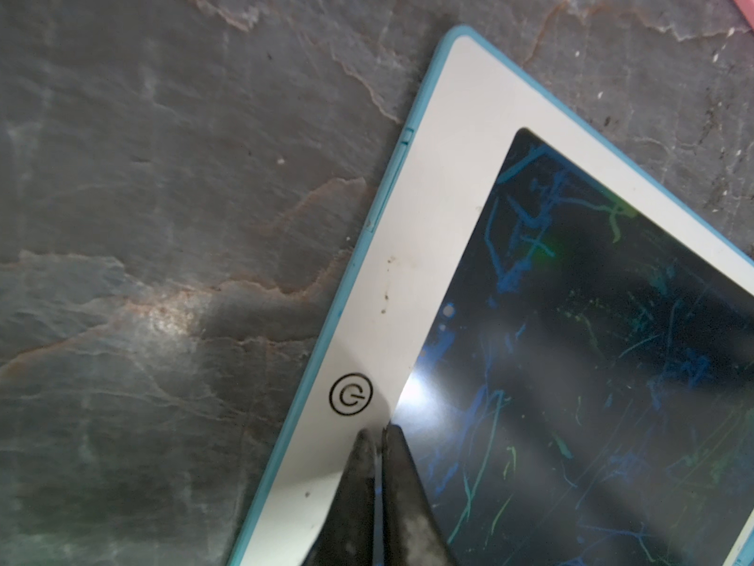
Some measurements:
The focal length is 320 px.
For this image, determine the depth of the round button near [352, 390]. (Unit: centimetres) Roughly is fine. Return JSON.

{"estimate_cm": 9}

